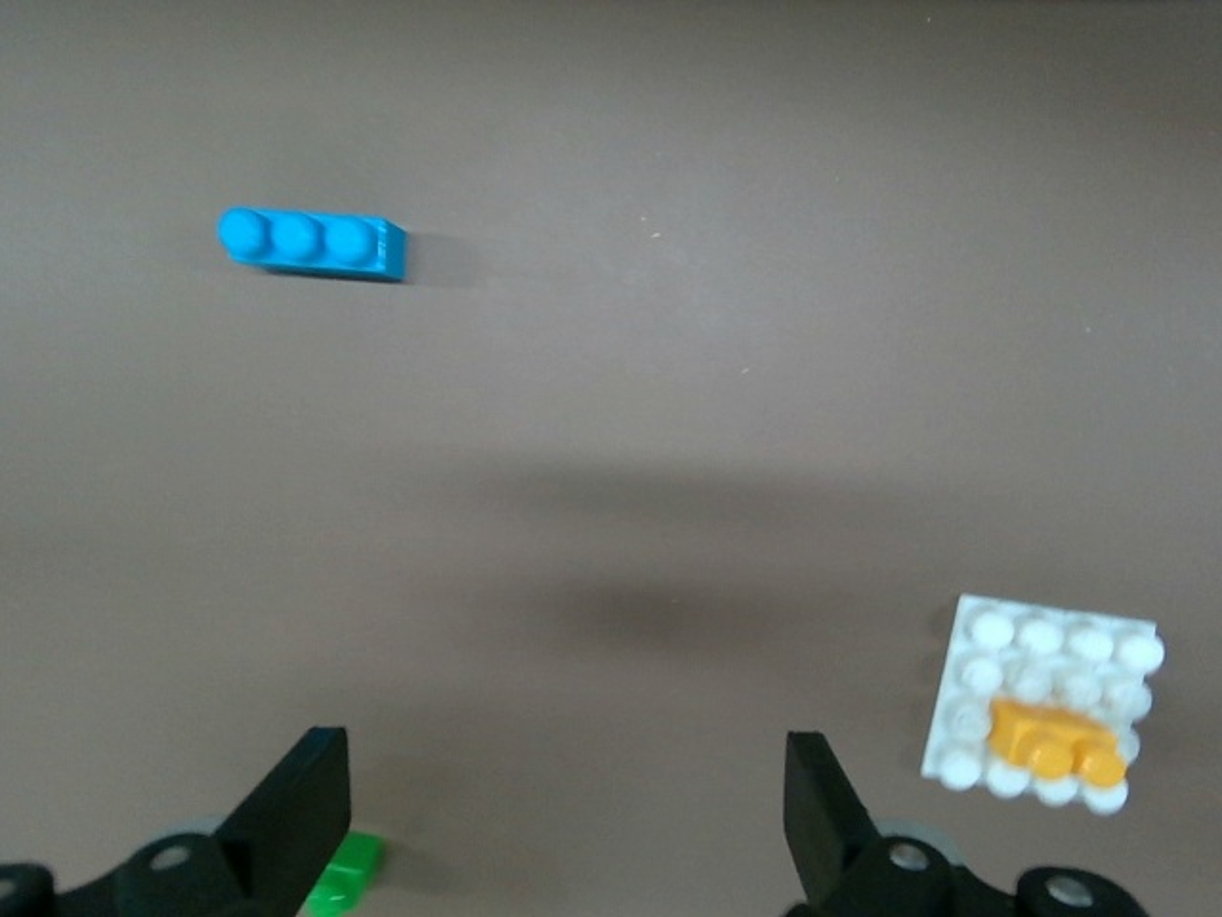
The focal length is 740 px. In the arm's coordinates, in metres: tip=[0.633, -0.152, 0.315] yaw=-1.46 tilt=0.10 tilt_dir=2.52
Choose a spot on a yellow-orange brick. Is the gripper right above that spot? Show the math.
Yellow-orange brick: at (1053, 744)
Where the gripper would land: (635, 481)
Gap right in the picture: about 0.251 m
Gap up in the picture: about -0.154 m
Picture right, in the arm's axes = (cos(yaw), sin(yaw)) = (cos(-1.46), sin(-1.46)) = (0.111, -0.994)
Picture up, in the arm's axes = (-sin(yaw), cos(yaw)) = (0.994, 0.111)
Move = gap right * picture right + gap up * picture up = 0.251 * (0.111, -0.994) + (-0.154) * (0.994, 0.111) = (-0.125, -0.267) m
Target = tip + move = (0.633, -0.152) + (-0.125, -0.267) = (0.508, -0.419) m
Length of the move = sqrt((-0.125)^2 + (-0.267)^2) = 0.295 m
Lined up (within 0.02 m)? 0.295 >= 0.02, so no
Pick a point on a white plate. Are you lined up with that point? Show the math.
White plate: at (991, 640)
Where the gripper would land: (635, 481)
Gap right in the picture: about 0.226 m
Gap up in the picture: about -0.103 m
Picture right, in the arm's axes = (cos(yaw), sin(yaw)) = (cos(-1.46), sin(-1.46)) = (0.111, -0.994)
Picture up, in the arm's axes = (-sin(yaw), cos(yaw)) = (0.994, 0.111)
Move = gap right * picture right + gap up * picture up = 0.226 * (0.111, -0.994) + (-0.103) * (0.994, 0.111) = (-0.077, -0.236) m
Target = tip + move = (0.633, -0.152) + (-0.077, -0.236) = (0.556, -0.388) m
Length of the move = sqrt((-0.077)^2 + (-0.236)^2) = 0.248 m
Lined up (within 0.02 m)? 0.248 >= 0.02, so no
